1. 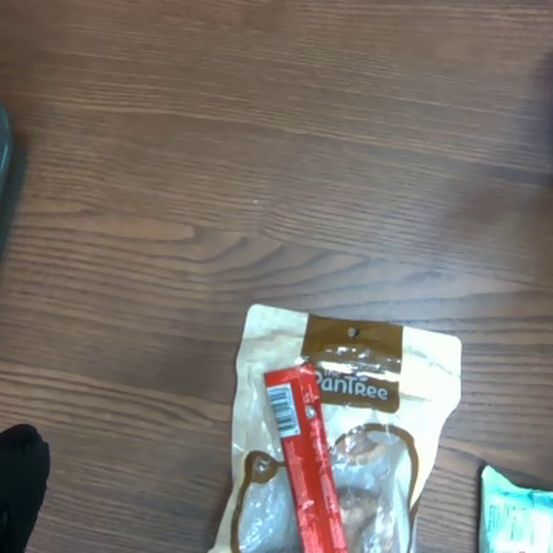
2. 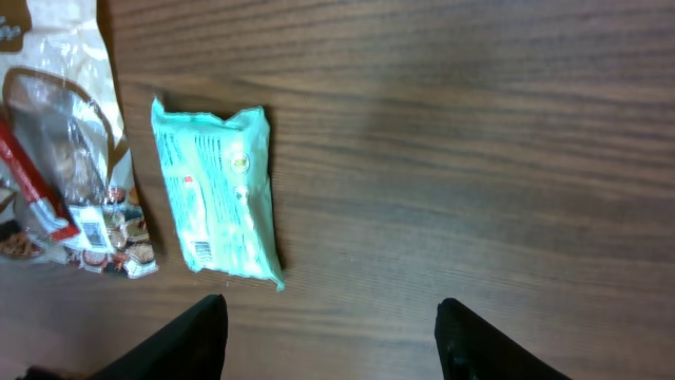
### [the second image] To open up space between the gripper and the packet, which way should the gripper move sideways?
Right

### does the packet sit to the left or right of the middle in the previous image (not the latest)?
Right

